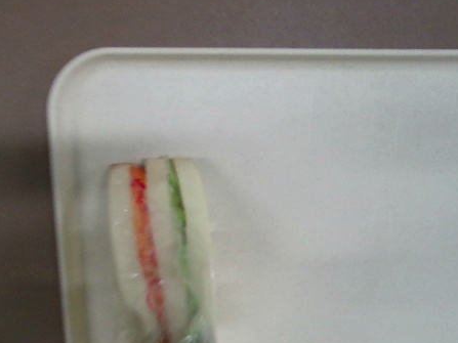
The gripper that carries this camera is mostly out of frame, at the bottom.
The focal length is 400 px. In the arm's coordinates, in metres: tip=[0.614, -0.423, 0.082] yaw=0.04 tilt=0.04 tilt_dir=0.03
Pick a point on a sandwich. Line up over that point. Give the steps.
Sandwich: at (162, 302)
Going straight down, the gripper lands at: (150, 332)
Error right in the picture ≈ 0.005 m
Error up in the picture ≈ 0.012 m
Picture right, in the arm's axes = (cos(yaw), sin(yaw)) = (cos(0.04), sin(0.04)) = (0.999, 0.040)
Picture up, in the arm's axes = (-sin(yaw), cos(yaw)) = (-0.040, 0.999)
Move = error right × picture right + error up × picture up = 0.005 × (0.999, 0.040) + 0.012 × (-0.040, 0.999) = (0.005, 0.012) m
Goal = tip + move = (0.614, -0.423) + (0.005, 0.012) = (0.619, -0.411) m
Distance to move = √(0.005² + 0.012²) = 0.013 m
Already lined up (within 0.02 m)? 0.013 < 0.02, so yes
